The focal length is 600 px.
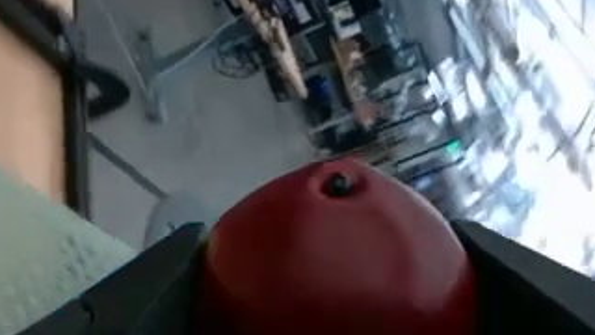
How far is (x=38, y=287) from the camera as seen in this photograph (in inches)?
10.67

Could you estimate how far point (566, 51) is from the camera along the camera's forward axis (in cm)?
428.3

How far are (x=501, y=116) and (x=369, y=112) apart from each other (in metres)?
1.122

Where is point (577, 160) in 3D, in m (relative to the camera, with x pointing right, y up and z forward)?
(2.050, 0.052, 4.511)

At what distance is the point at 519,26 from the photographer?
4.693 meters

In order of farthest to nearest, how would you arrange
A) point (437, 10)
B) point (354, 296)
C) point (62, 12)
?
point (437, 10) > point (62, 12) > point (354, 296)

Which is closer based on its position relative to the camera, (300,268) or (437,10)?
(300,268)

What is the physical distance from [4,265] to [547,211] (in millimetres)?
5199

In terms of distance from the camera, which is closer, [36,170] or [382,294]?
[382,294]

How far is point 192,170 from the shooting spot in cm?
336.1

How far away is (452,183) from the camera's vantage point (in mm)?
5275

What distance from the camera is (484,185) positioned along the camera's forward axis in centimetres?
523.1

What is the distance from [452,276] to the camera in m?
0.086

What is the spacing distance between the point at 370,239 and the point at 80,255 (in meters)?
0.264

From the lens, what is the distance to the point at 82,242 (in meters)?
0.322

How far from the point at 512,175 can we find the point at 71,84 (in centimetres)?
483.2

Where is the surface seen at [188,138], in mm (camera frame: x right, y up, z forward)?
(-638, 170, 3467)
